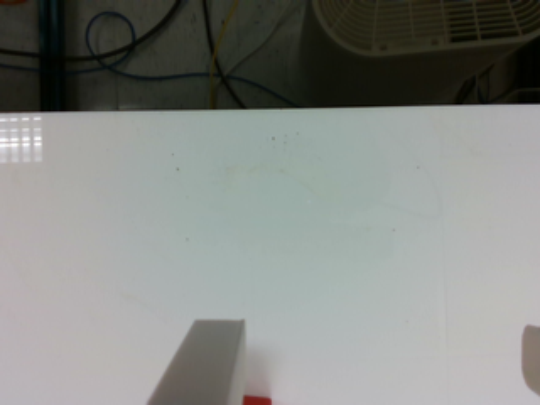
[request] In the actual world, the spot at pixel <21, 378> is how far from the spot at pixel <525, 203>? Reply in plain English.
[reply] About 30.4 centimeters.
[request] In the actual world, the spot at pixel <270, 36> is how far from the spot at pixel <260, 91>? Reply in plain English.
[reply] About 13.2 centimeters.
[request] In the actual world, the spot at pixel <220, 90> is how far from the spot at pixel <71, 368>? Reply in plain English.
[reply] About 100.6 centimeters.
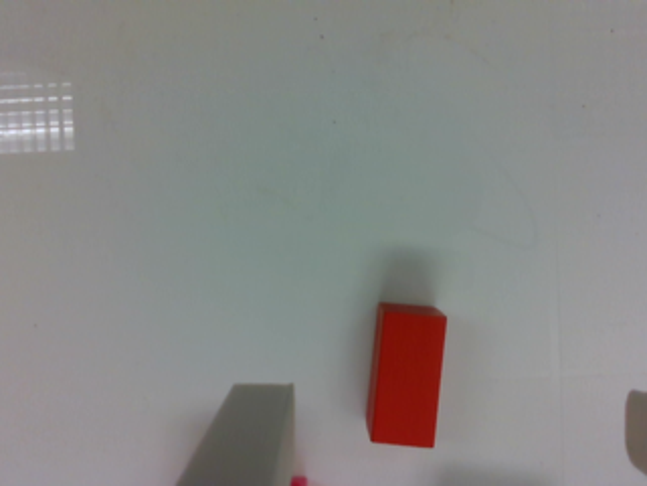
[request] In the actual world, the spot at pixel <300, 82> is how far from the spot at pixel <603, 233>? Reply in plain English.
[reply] About 16.3 centimeters.
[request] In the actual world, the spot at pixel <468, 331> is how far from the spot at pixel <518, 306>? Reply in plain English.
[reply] About 2.7 centimeters.
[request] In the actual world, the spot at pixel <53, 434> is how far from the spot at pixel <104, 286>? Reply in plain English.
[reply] About 7.7 centimeters.
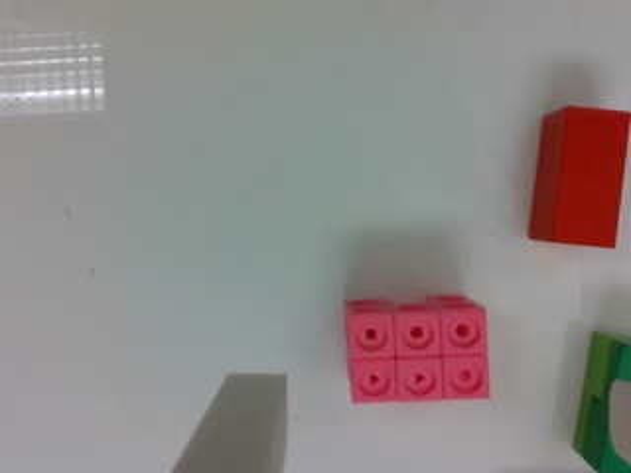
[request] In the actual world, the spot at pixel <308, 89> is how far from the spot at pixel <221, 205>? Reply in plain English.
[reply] About 7.0 centimeters.
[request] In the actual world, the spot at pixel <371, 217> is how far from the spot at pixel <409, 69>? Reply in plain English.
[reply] About 7.3 centimeters.
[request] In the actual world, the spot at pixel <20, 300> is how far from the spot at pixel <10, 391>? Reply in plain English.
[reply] About 4.5 centimeters.
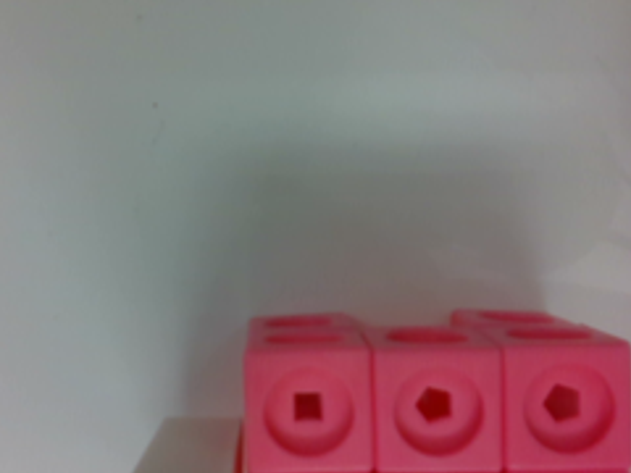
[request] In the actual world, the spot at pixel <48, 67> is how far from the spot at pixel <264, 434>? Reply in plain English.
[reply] About 8.5 centimeters.
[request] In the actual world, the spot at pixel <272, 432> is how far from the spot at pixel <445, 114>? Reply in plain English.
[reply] About 7.3 centimeters.
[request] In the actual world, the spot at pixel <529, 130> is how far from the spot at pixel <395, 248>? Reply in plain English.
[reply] About 3.5 centimeters.
